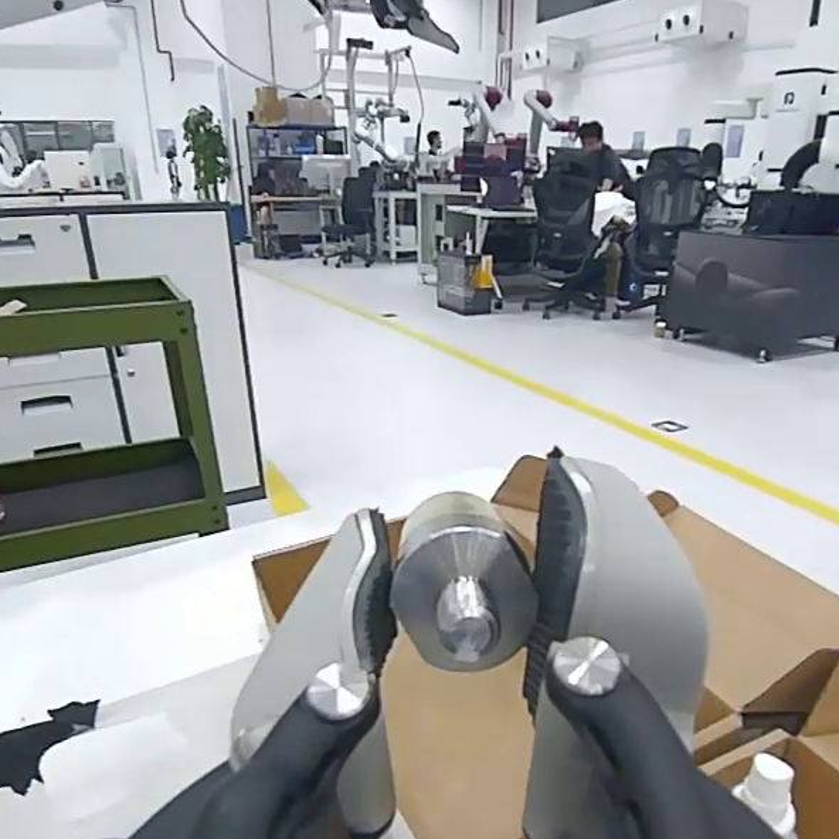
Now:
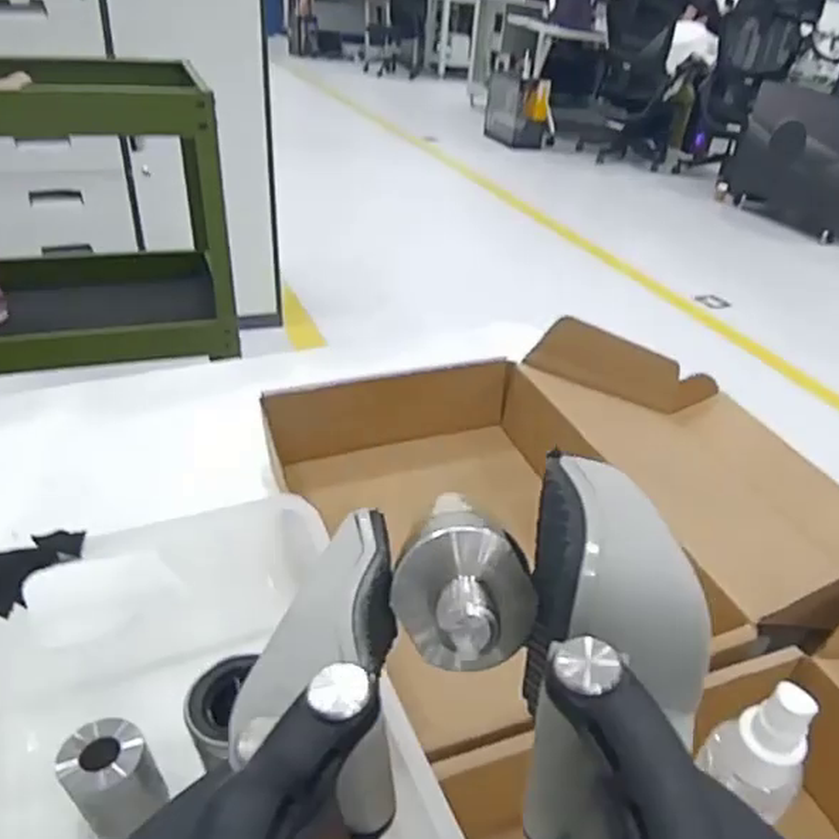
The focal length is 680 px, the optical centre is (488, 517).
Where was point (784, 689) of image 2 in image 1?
[762, 760]
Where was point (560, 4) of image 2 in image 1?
[491, 191]
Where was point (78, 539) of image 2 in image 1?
[91, 708]
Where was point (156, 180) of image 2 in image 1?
[140, 380]
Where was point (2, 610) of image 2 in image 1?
[20, 787]
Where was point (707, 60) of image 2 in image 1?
[628, 220]
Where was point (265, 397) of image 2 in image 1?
[256, 560]
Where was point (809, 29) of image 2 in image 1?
[713, 183]
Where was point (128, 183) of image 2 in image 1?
[114, 385]
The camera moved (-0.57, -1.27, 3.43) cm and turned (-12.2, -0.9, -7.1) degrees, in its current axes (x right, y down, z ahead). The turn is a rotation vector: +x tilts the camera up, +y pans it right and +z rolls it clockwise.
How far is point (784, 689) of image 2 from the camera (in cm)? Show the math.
In image 1: (762, 760)
Lens distortion: small
Corrected for the turn = (762, 760) rotated by (12.2, 0.9, 7.1) degrees = (737, 638)
Parallax in y = 638 − 689 = -51 px
Pixels from centre = 638 − 517 = 121 px
Depth = (focal length × move down − pixels from centre × move ahead) ÷ parallax = (680 × (-1.27) − 121 × 3.43) ÷ (-51) = (-863.6 − 415.03) ÷ (-51) = -1278.63 ÷ (-51) = 25.1 cm
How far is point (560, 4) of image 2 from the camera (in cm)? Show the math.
In image 1: (491, 191)
Lens distortion: too large to triangulate
Estimated depth ≈ 398.6 cm
